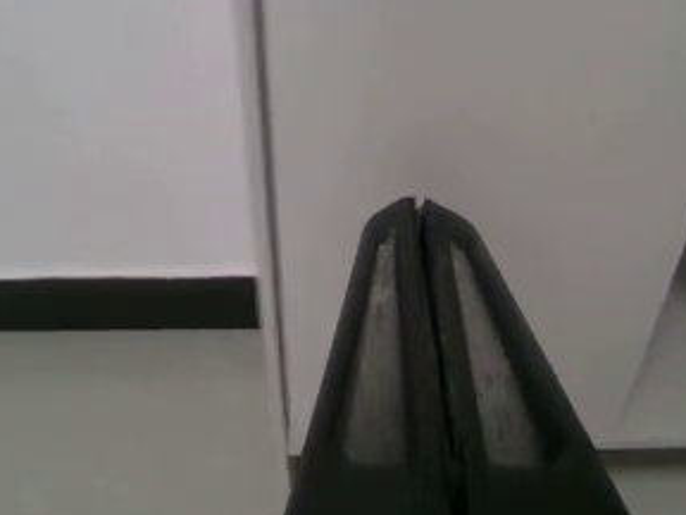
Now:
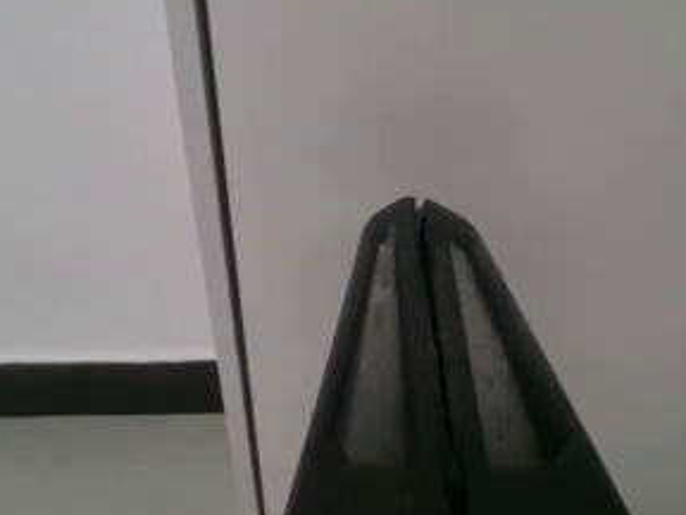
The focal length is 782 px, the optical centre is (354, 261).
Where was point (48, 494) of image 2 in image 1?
[84, 393]
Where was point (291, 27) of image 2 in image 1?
out of view
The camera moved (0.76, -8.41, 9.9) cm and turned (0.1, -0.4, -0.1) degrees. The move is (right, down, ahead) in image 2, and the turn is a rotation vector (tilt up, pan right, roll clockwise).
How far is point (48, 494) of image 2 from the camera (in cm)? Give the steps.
In image 1: (84, 393)
Lens distortion: small
Without the rotation = (84, 393) rotated by (-0.1, 0.4, 0.1) degrees = (90, 394)
Parallax in y = 394 - 494 = -100 px
Pixels from centre = 394 - 261 = 133 px
Depth = (focal length × move down - pixels from centre × move ahead) / parallax = (782 × (-8.41) - 133 × 9.9) / (-100) = (-6576.62 - 1316.7) / (-100) = -7893.32 / (-100) = 78.9 cm
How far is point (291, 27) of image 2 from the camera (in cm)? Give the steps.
In image 1: out of view, so can't triangulate
Estimated depth ≈ 25.1 cm
